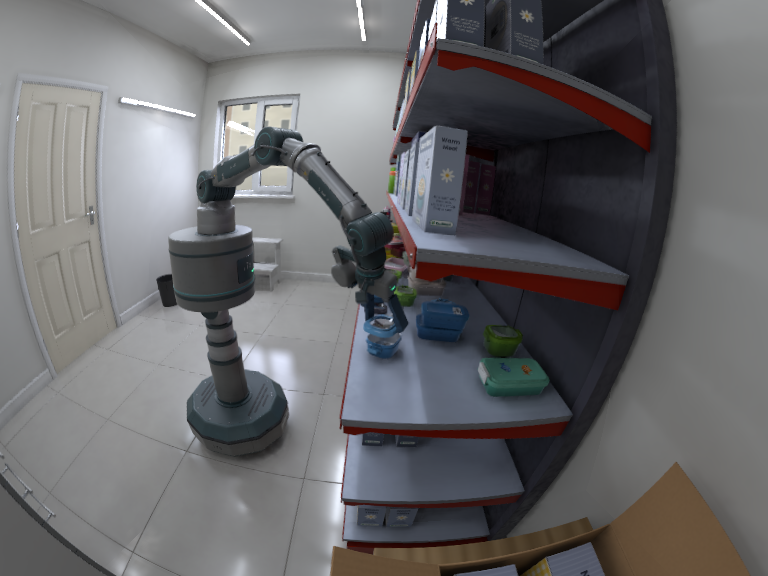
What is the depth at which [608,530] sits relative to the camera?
0.879 ft

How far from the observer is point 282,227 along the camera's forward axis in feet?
10.56

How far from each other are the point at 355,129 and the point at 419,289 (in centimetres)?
241.7

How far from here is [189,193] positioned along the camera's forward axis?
2.86m

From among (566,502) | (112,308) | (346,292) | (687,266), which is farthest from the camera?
(346,292)

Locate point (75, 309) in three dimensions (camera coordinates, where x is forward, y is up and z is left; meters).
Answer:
(1.385, -0.162, 2.319)

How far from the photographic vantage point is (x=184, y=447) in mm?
1087

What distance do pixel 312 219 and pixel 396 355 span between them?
8.949 feet

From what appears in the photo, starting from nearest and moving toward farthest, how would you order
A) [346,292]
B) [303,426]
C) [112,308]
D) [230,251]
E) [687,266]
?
[687,266] < [230,251] < [303,426] < [112,308] < [346,292]

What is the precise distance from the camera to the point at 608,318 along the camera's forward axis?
505 mm

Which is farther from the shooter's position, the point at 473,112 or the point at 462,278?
the point at 462,278

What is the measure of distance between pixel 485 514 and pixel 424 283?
973mm

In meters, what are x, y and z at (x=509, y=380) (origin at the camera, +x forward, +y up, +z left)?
(0.609, -0.208, -0.282)

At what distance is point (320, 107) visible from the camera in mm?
2758

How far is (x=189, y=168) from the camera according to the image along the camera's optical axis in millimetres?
2754

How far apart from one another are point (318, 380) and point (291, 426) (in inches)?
16.58

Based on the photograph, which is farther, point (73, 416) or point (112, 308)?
point (112, 308)

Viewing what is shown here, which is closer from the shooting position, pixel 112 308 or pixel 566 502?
pixel 566 502

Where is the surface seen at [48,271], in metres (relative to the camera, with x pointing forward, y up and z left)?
(1.102, 0.113, 2.291)

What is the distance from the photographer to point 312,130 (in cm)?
284.8

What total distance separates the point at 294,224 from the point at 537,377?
307.1cm

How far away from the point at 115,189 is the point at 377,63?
283.9cm

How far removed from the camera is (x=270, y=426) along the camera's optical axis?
118.2cm
